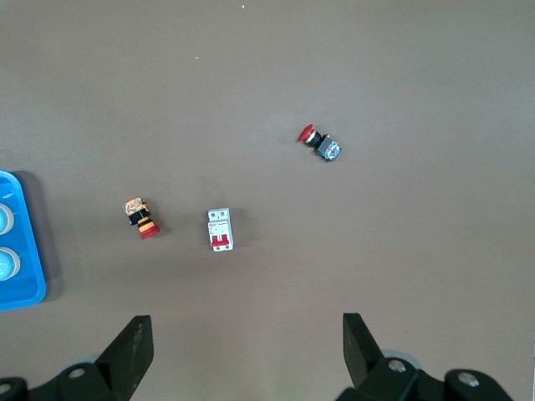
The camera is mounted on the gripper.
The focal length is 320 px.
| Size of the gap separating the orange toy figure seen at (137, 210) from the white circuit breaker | 10 centimetres |
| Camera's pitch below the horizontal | 83° |
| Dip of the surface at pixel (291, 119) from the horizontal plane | 0° |
